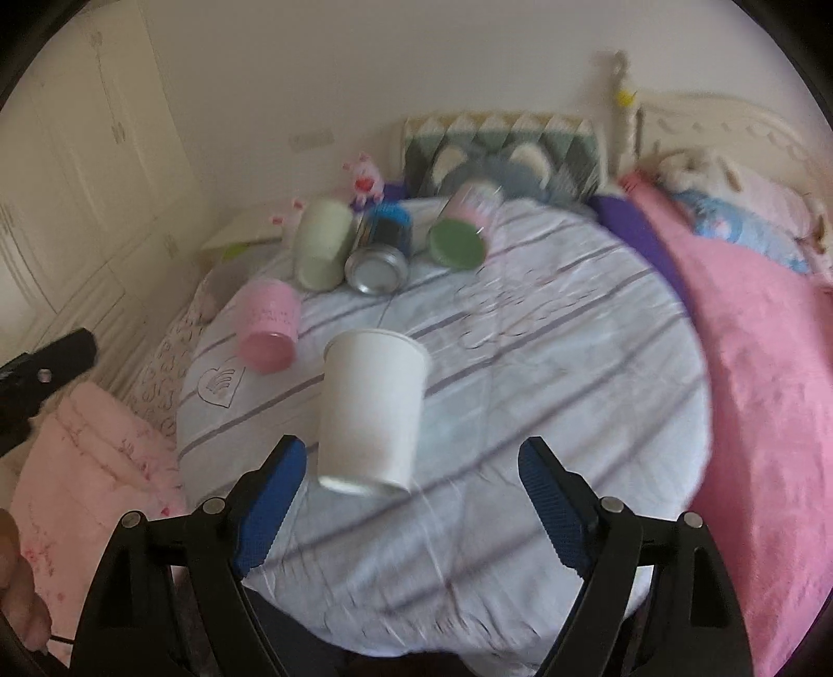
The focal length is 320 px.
### Between the striped round cloth at (547, 396) and the image centre, which has the larger pixel x-coordinate, the centre or the object?
the object

### Which of the image's two halves, right or left, should you print if you want the part of the striped round cloth at (547, 396) in the print?
right

### To shift the view from the pale green cup at (319, 245) toward the green lid at (460, 232), should the camera pan right or left?
right

### Suppose a calibration error shifted a marker from the green lid at (460, 232) to the pink cup at (268, 332). In which direction is the shift, right or left?
left

### To bring the camera into contact with one of the white paper cup at (372, 409) or the pale green cup at (319, 245), which needs more travel?
the pale green cup

